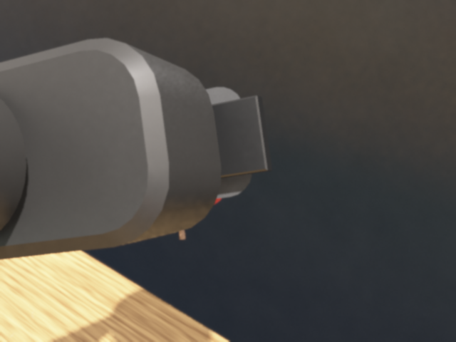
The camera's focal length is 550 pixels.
Work out which of the point at (103, 244) and the point at (147, 3) is closer to the camera.
A. the point at (103, 244)
B. the point at (147, 3)
Answer:
A.
Work out which of the point at (40, 227) and the point at (313, 249) is closer to the camera.
A. the point at (313, 249)
B. the point at (40, 227)
Answer:
B.
Work out which of the point at (115, 75) and the point at (208, 115) is closer to the camera.
A. the point at (115, 75)
B. the point at (208, 115)
Answer:
A.
For this image, determine the depth of the point at (55, 333).
A. 0.389 m
B. 0.787 m
C. 1.592 m
Answer:
A.
How far is the point at (40, 227) to the point at (147, 3)?
A. 1.950 m
B. 1.272 m
C. 0.541 m
D. 0.830 m
Answer:
C.
What's the as-the-crow-flies distance from the point at (103, 244) to the point at (115, 75)?
A. 0.040 m
B. 0.025 m
Answer:
A.
